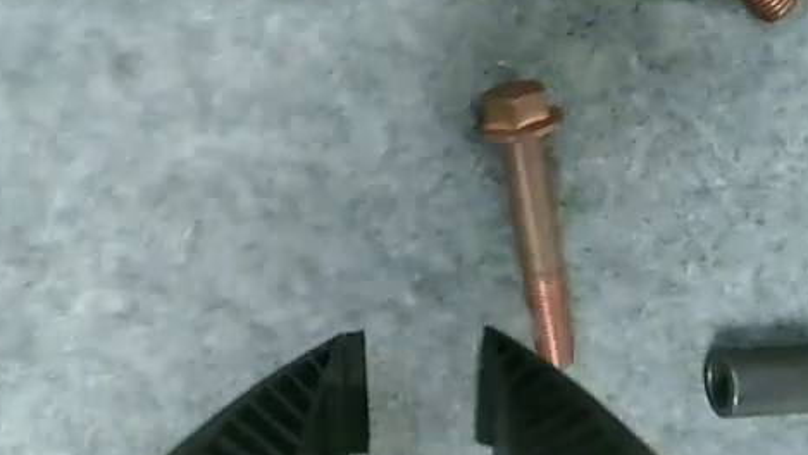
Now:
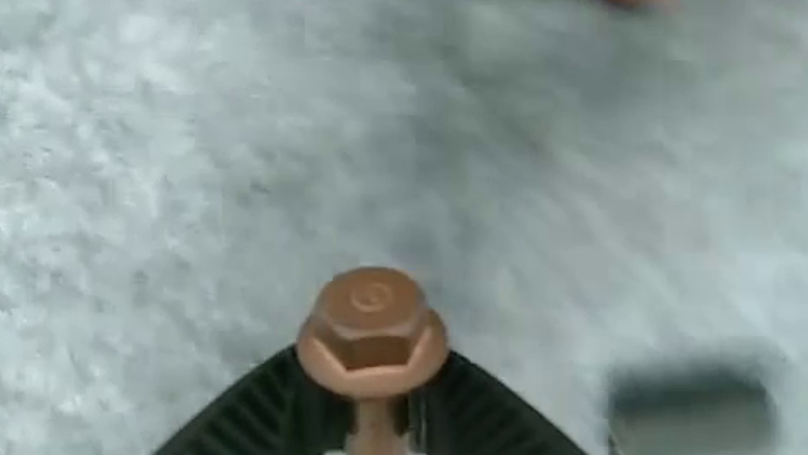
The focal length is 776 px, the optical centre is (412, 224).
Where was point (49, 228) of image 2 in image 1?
[290, 156]
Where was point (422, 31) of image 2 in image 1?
[618, 24]
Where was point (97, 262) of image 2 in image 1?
[322, 190]
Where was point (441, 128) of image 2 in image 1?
[618, 104]
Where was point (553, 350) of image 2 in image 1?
[673, 301]
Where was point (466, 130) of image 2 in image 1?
[636, 107]
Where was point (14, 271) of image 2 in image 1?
[253, 190]
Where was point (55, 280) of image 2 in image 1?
[284, 201]
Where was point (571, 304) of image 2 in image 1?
[693, 262]
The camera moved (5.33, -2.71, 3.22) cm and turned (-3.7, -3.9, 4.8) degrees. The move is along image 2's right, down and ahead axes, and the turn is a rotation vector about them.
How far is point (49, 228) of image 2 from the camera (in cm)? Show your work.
In image 1: (290, 156)
Lens distortion: small
Without the rotation = (290, 156) rotated by (3.7, 3.9, -4.8) degrees = (336, 114)
Parallax in x = 336 − 49 = 287 px
Pixels from centre = 336 − 412 = -76 px
Depth = (focal length × move right − pixels from centre × move ahead) / parallax = (776 × 5.33 − (-76) × 3.22) / 287 = (4136.08 − (-244.72)) / 287 = 4380.8 / 287 = 15.3 cm
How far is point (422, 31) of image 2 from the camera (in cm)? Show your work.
In image 1: (618, 24)
Lens distortion: small
Without the rotation = (618, 24) rotated by (3.7, 3.9, -4.8) degrees = (660, -55)
Parallax in x = 660 − 422 = 238 px
Pixels from centre = 660 − 412 = 248 px
Depth = (focal length × move right − pixels from centre × move ahead) / parallax = (776 × 5.33 − 248 × 3.22) / 238 = (4136.08 − 798.56) / 238 = 3337.52 / 238 = 14.0 cm
